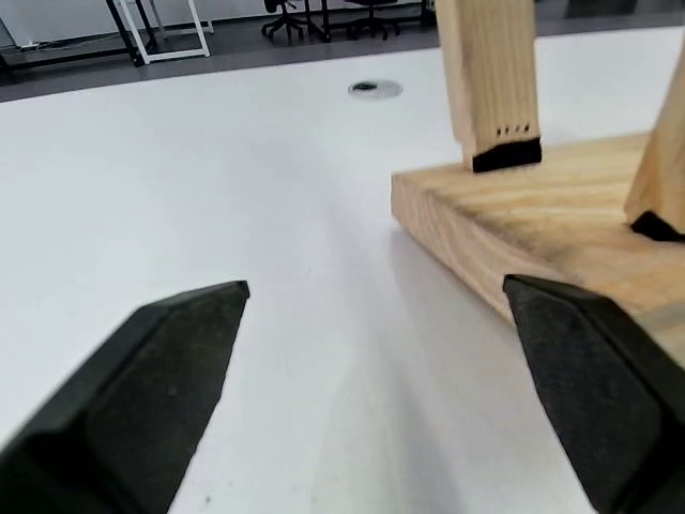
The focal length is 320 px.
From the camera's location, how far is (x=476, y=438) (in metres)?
0.132

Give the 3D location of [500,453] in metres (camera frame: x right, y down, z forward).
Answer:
(0.058, 0.071, 0.128)

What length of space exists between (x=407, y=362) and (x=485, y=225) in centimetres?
7.3

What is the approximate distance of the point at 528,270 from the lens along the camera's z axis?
0.384 feet

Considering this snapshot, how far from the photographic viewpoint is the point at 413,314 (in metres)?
0.174

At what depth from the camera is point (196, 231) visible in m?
0.220

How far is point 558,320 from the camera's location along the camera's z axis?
7.1cm

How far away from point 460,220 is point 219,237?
0.504ft

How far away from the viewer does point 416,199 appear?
18.7 centimetres

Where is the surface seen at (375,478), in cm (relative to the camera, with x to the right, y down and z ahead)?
(0.8, 7.8, 12.4)

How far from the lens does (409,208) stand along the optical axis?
0.198m

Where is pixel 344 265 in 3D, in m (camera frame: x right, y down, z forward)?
(-0.006, -0.005, 0.198)

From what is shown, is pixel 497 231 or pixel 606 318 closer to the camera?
pixel 606 318

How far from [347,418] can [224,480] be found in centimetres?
5.3

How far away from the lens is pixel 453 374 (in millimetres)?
152

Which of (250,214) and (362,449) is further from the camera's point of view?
(250,214)

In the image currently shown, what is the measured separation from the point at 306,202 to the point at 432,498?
0.191 metres

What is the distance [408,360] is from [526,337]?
7.7 cm

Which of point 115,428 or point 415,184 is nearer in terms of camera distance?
point 115,428

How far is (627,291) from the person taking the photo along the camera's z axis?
0.315 ft

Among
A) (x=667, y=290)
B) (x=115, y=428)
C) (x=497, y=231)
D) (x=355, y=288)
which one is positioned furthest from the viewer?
(x=355, y=288)

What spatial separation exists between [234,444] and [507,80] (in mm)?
218

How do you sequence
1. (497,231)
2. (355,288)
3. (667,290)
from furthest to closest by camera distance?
(355,288) → (497,231) → (667,290)
